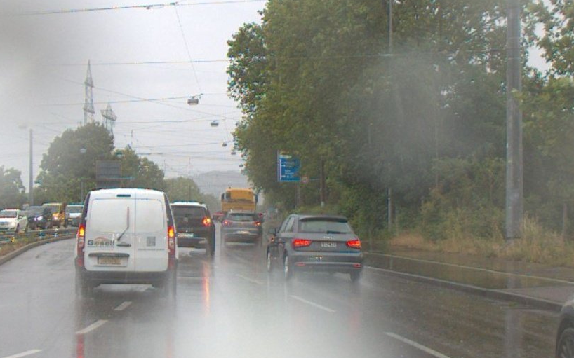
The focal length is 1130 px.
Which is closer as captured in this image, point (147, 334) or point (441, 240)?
point (147, 334)

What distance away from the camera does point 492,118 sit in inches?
1721

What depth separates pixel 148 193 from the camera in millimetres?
18539

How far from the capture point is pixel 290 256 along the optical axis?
80.2 feet

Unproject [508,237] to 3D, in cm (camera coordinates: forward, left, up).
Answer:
(3347, -639, -163)

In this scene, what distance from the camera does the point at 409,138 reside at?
1743 inches

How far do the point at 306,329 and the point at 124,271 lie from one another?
20.7ft

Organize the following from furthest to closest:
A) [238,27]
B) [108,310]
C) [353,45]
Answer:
[238,27] → [353,45] → [108,310]

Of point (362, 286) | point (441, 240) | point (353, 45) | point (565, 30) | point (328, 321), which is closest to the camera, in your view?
point (362, 286)

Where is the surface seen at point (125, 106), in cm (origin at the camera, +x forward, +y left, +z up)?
(1862, 267, 115)

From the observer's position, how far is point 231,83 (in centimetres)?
7883

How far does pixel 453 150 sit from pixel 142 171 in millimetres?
29498

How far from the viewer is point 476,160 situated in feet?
128

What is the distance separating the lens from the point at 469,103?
4319 centimetres

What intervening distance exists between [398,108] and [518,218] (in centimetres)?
1141

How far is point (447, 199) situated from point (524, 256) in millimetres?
8790

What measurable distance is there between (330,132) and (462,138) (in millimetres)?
7661

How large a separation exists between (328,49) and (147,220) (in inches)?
1211

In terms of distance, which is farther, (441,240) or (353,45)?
(353,45)

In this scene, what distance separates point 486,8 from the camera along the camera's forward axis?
4928cm

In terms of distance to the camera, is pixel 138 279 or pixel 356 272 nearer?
pixel 138 279

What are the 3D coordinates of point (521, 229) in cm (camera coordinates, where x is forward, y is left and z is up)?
(3311, -667, -138)

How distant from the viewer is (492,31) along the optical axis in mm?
49096
